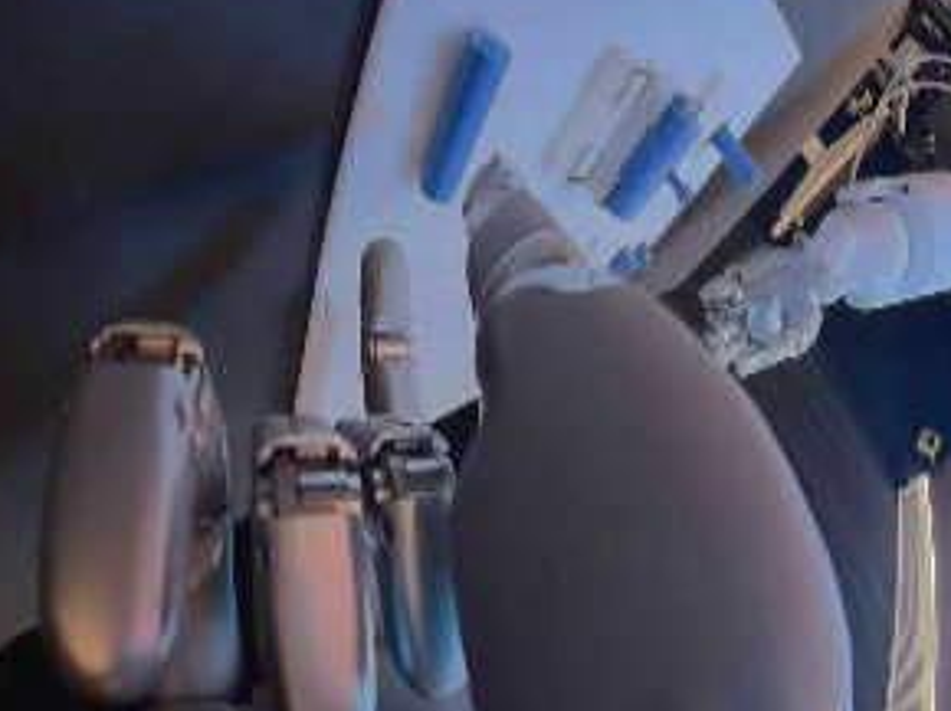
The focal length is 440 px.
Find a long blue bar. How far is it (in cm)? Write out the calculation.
Pixel: (464, 116)
Edges: (433, 196), (493, 33)
Apparent span = √((493 - 433)² + (196 - 33)²) = 174 px
True span ≈ 4.9 cm
Depth = focal length · true span / apparent span = 440 · 4.9 / 174 = 12.4 cm
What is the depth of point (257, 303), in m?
0.157
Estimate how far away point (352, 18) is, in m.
0.100
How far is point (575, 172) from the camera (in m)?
0.203
